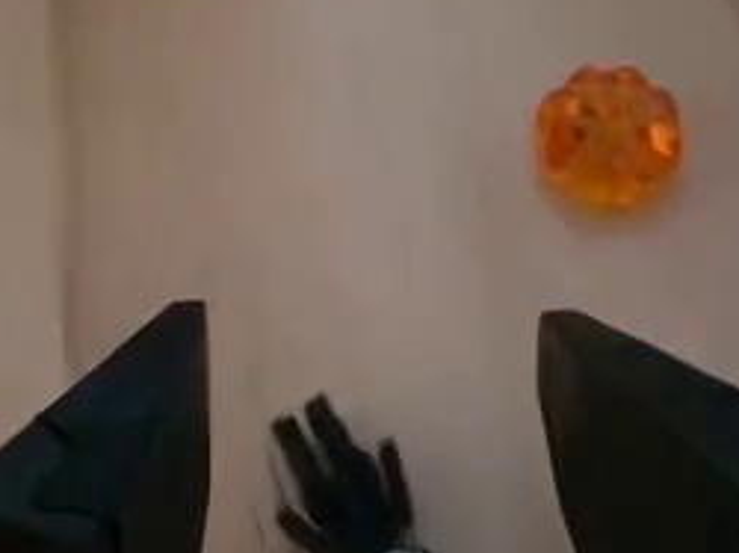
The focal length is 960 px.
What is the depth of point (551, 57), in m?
0.174
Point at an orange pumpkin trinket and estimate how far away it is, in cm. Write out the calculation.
Location: (607, 137)
Opposite edges: (533, 140), (684, 140)
Size in pixels = 684 - 533 = 151 px
Real size ≈ 2.4 cm
Depth = focal length · real size / size in pixels = 960 · 2.4 / 151 = 15.3 cm
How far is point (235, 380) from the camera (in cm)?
15.2
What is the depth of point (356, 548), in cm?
12.9
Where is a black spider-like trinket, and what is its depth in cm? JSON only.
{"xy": [359, 524], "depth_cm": 13.0}
